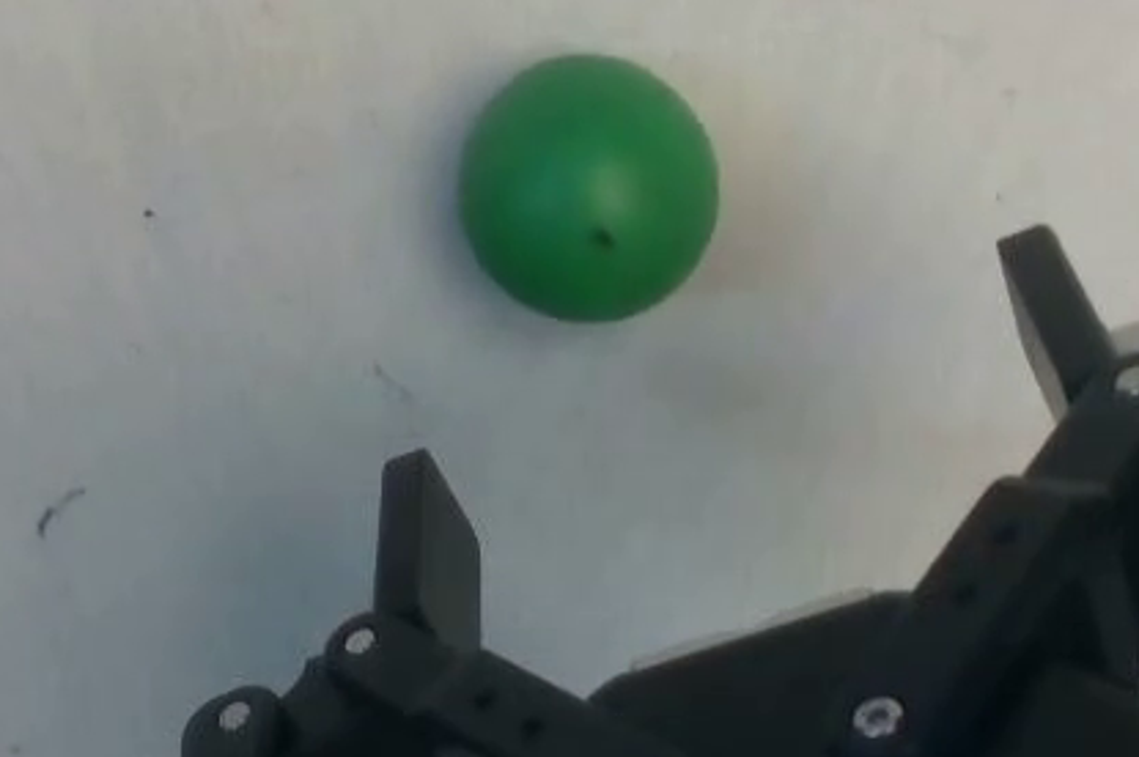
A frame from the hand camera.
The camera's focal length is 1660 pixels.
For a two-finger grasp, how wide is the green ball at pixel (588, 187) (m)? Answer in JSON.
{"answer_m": 0.043}
